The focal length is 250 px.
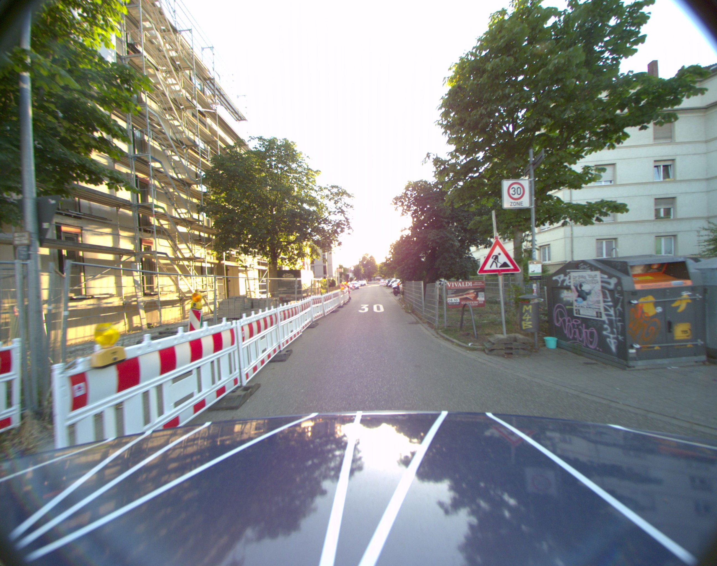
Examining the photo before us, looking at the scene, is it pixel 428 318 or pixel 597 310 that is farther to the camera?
pixel 428 318

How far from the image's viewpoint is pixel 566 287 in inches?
195

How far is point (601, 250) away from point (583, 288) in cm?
2283

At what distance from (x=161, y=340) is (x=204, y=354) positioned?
22.0 feet

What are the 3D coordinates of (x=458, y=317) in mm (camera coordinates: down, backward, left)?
(1327, -10514, -4127)

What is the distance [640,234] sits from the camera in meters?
20.2

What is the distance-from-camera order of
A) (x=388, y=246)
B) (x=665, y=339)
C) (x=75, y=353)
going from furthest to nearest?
(x=388, y=246) → (x=665, y=339) → (x=75, y=353)

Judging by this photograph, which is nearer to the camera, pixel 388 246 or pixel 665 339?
pixel 665 339

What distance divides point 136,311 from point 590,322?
1607 centimetres

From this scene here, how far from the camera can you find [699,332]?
3.83m

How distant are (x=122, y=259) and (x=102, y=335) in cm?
326

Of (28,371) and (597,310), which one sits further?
(597,310)

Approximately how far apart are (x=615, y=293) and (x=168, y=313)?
55.9 ft

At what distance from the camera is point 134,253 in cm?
1170

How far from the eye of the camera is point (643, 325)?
383 cm

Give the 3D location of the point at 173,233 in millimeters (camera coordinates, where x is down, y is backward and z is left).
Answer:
(-2874, -13992, 10342)

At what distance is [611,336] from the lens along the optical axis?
409 centimetres

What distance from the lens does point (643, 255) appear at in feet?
66.6

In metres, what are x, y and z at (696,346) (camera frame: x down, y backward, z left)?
(0.92, -3.84, -5.13)

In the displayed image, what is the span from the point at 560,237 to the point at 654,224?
268 inches

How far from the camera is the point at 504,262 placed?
17.0 ft

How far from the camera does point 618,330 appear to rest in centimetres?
400

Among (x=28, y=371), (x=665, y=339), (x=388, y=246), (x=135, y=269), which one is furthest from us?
(x=388, y=246)
